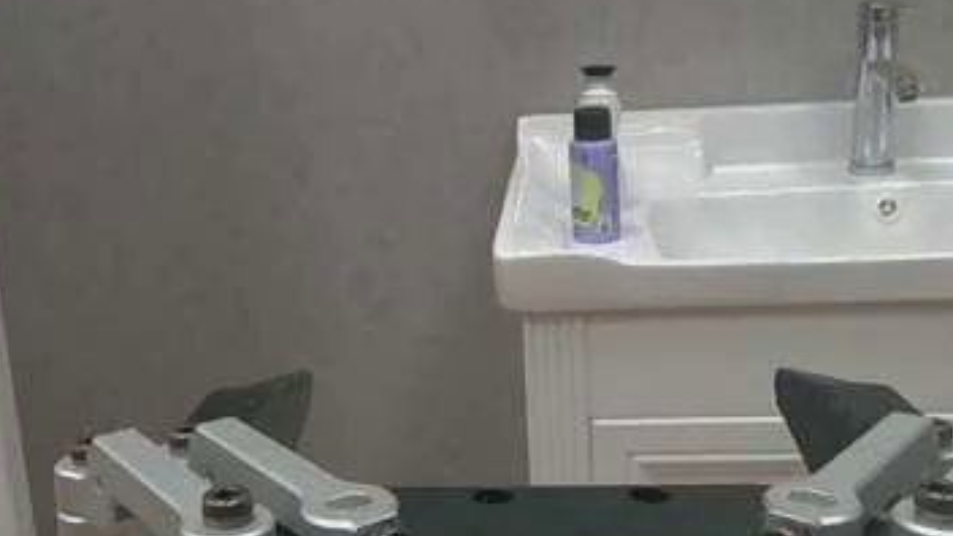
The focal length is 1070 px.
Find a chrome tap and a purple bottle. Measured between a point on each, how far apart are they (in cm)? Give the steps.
Chrome tap: at (886, 82), depth ≈ 114.8 cm
Purple bottle: at (591, 123), depth ≈ 95.6 cm
Difference across the image ≈ 34.1 cm
Depth difference = 114.8 − 95.6 = 19.2 cm
Distance = √(difference across the image² + depth difference²) = √(34.1² + 19.2²) = 39.1 cm
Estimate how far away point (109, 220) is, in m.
1.337
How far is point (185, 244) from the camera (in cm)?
133.5
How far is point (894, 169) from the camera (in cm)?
117.6
